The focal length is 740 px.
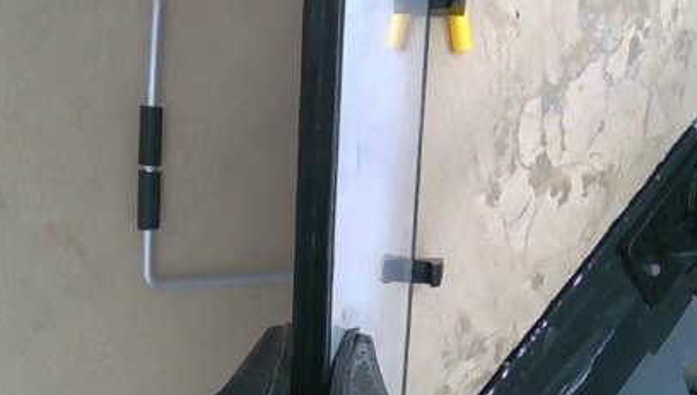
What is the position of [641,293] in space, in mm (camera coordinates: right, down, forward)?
(229, 75, 567)

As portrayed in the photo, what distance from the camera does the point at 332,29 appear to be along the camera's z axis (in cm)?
10.5

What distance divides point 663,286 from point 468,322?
0.207 meters

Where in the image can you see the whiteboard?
[380, 151]

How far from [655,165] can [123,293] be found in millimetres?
420

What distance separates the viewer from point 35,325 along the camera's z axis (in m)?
0.313

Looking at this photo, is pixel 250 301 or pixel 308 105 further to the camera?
pixel 250 301

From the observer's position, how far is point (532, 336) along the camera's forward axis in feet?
1.670

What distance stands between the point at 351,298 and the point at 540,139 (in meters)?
0.384

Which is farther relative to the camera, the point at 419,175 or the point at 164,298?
the point at 419,175

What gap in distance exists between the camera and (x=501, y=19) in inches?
17.82

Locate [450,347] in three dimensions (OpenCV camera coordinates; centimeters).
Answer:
(6.5, 9.6, 46.4)

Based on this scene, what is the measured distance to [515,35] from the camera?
461 mm

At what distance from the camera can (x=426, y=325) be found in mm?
449

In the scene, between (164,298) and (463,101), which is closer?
(164,298)

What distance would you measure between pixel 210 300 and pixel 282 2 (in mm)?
150

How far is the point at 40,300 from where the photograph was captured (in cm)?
31.3

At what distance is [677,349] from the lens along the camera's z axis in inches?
24.21
